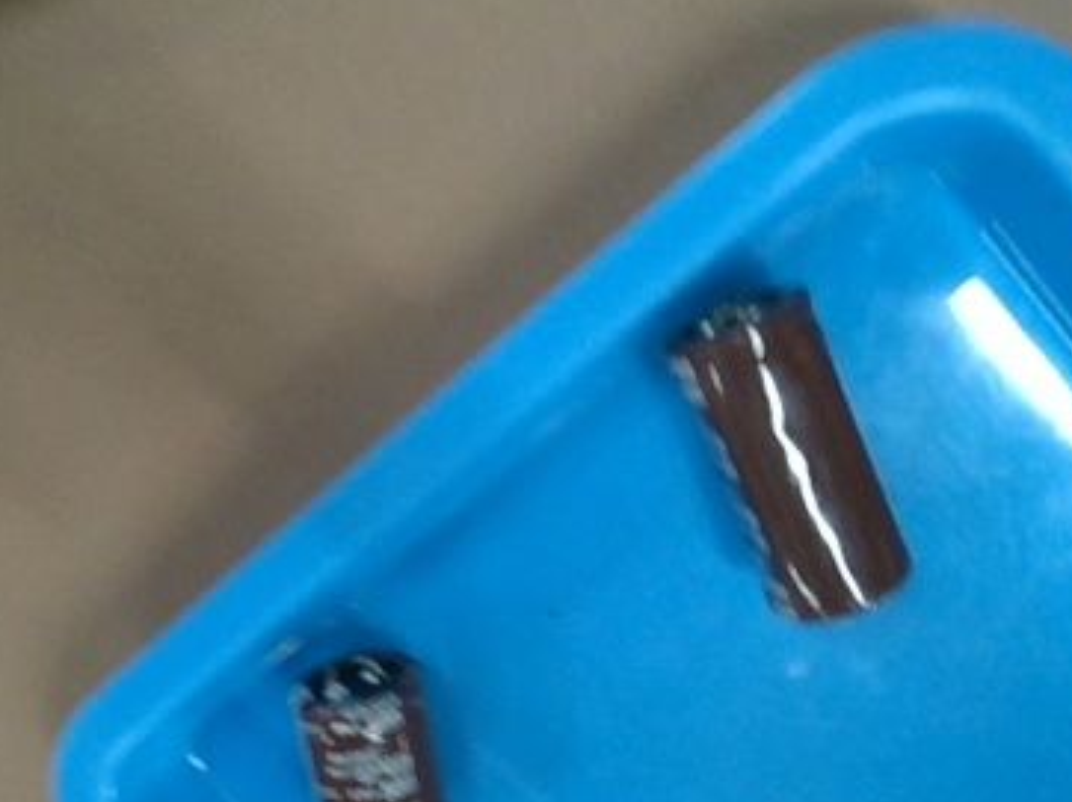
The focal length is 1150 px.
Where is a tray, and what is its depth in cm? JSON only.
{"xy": [895, 800], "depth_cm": 26.5}
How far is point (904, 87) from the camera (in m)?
0.19
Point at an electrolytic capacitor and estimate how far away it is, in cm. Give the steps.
Position in the image: (756, 365)
Endpoints: (729, 302), (851, 611)
Size in the image = sqrt((851 - 729)**2 + (611 - 302)**2) = 332 px
Real size ~ 6.4 cm
Distance = focal length * real size / size in the image = 1150 * 6.4 / 332 = 22.2 cm
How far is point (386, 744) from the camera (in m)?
0.25
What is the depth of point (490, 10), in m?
0.23
